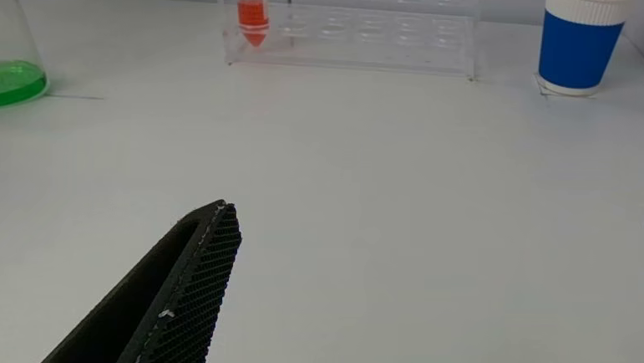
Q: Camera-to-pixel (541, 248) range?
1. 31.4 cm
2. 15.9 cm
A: 1.
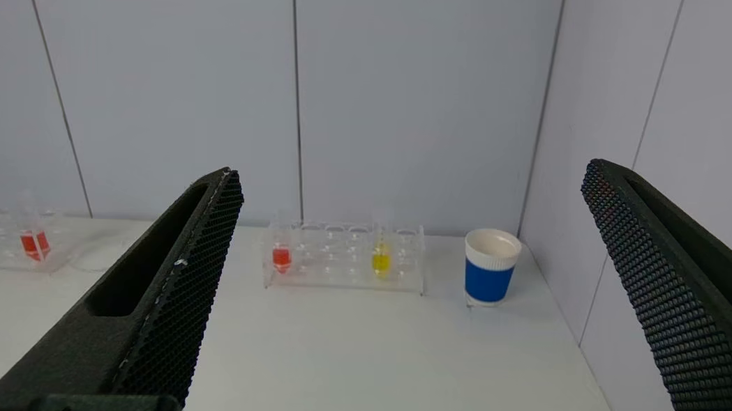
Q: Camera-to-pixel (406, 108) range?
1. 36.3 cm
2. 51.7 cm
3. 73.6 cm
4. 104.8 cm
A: 3.
